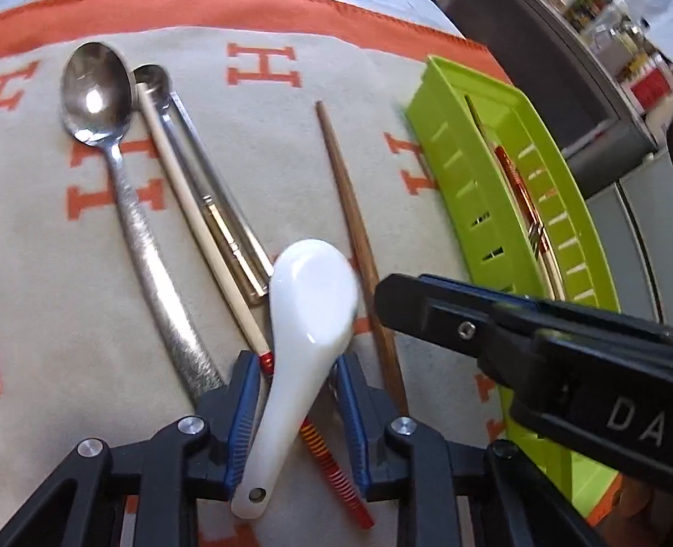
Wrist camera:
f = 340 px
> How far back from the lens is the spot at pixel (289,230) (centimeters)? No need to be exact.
14 cm
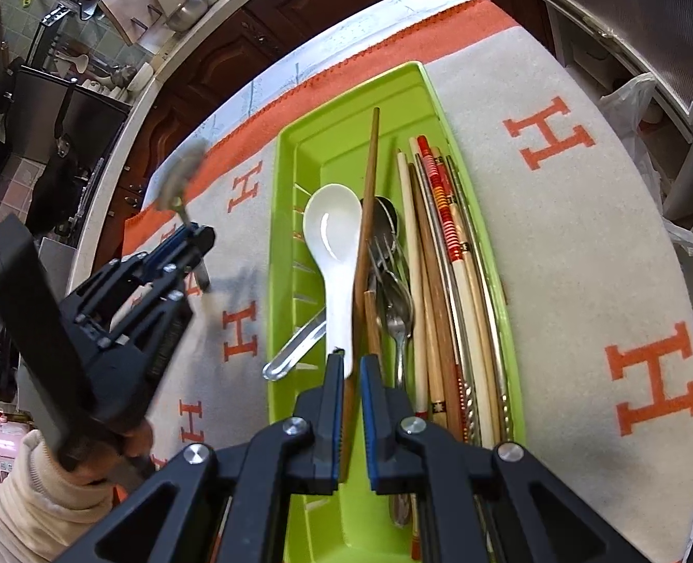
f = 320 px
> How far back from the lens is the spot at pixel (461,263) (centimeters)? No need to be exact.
14 cm
